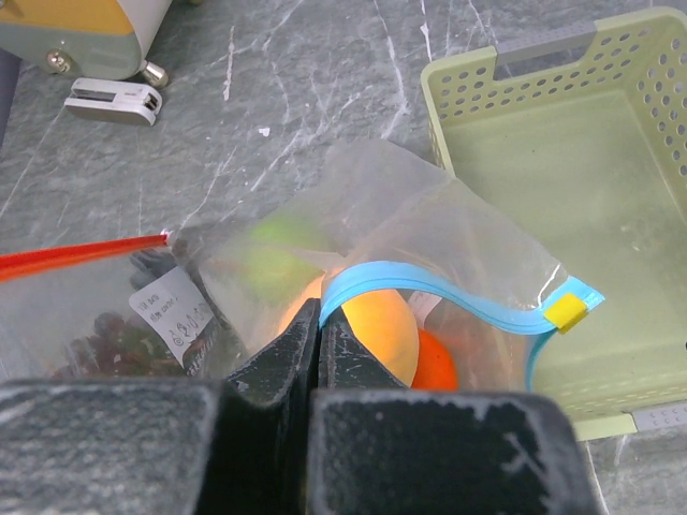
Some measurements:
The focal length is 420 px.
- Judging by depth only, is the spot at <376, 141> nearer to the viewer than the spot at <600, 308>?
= no
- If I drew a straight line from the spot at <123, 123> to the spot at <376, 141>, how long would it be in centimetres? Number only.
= 29.0
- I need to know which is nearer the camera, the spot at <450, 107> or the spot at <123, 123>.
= spot at <450, 107>
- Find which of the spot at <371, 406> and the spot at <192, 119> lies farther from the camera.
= spot at <192, 119>
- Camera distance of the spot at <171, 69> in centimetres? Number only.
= 48.8
